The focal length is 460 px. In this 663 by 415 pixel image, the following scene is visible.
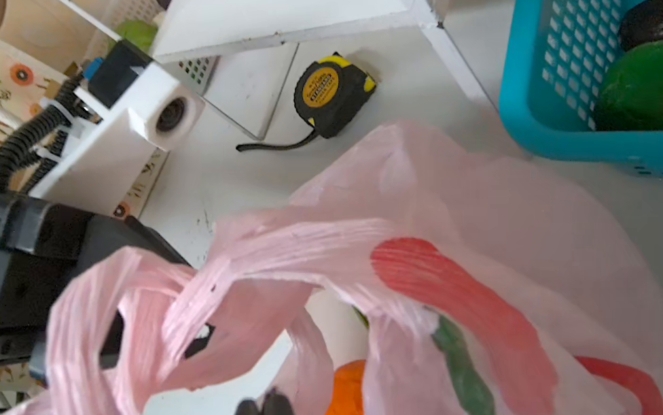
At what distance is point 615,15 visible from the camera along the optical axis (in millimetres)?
325

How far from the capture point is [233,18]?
334 mm

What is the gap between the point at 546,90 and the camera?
0.859 ft

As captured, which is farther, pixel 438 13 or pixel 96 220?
pixel 438 13

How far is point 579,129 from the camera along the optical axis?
285 mm

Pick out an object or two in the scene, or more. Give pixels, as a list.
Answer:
- orange fruit [343, 409]

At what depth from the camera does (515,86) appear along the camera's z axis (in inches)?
9.91

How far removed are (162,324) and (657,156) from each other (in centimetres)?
20.5

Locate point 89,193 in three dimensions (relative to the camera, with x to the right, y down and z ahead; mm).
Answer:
(-114, -6, 201)

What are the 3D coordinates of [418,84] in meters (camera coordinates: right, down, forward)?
(0.077, -0.107, 0.423)

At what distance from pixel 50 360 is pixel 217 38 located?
27.6 centimetres

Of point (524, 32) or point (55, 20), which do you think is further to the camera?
point (55, 20)

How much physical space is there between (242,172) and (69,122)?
0.312m

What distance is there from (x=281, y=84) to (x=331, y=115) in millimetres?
131

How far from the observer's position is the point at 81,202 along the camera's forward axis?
200 mm

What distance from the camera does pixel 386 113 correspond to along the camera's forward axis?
1.426ft

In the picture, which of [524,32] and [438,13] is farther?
[524,32]

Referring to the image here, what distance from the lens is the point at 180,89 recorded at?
0.201 metres
